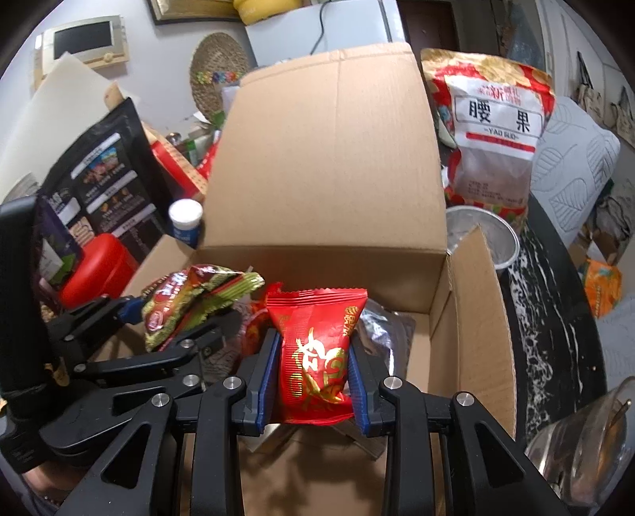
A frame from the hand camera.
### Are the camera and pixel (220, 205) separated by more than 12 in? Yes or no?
No.

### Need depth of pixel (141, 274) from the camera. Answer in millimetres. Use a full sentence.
Relative to the camera, pixel (141, 274) sits at a depth of 186 mm.

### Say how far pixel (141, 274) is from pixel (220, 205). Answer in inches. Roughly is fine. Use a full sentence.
Going straight from pixel (141, 274) to pixel (220, 205) covers 4 in.

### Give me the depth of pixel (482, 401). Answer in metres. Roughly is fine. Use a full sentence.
From the lens, pixel (482, 401) is about 0.08 m away.

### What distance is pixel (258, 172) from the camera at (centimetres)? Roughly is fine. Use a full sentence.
Relative to the camera, pixel (258, 172) sits at a depth of 22 cm.

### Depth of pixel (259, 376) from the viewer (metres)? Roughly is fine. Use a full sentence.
From the viewpoint of this photo, pixel (259, 376) is 0.08 m away.

